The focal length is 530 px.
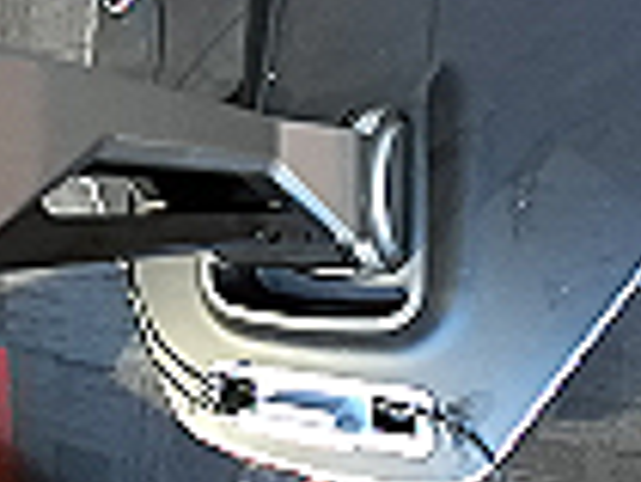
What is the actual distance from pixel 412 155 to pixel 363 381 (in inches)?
7.65

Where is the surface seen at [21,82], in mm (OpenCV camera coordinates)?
(-101, -54, 184)

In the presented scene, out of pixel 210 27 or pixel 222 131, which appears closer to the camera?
pixel 222 131

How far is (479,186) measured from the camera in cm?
42.1

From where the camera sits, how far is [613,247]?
1.229 feet

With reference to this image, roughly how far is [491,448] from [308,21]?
17.10 inches

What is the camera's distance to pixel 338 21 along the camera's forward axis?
0.53m

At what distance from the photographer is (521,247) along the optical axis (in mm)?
404

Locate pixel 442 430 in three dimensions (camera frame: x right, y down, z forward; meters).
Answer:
(0.098, 0.152, 0.421)

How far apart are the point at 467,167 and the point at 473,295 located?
0.337 feet

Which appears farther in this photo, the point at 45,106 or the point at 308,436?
the point at 308,436

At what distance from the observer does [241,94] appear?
54.2 cm

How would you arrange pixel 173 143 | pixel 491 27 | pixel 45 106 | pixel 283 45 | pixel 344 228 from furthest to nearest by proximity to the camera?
pixel 283 45 → pixel 491 27 → pixel 344 228 → pixel 173 143 → pixel 45 106

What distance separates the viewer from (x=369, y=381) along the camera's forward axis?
1.478 ft

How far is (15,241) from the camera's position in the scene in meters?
0.20

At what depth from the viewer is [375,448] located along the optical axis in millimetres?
442

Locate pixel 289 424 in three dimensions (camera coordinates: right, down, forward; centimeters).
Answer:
(-2.7, 16.3, 46.9)

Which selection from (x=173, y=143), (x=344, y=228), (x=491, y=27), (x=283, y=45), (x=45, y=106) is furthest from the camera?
(x=283, y=45)

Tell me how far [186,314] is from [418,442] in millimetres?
263

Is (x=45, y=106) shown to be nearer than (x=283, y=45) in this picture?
Yes

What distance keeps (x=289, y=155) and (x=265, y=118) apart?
26mm

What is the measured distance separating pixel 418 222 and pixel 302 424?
205 mm

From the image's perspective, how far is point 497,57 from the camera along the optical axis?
424 millimetres
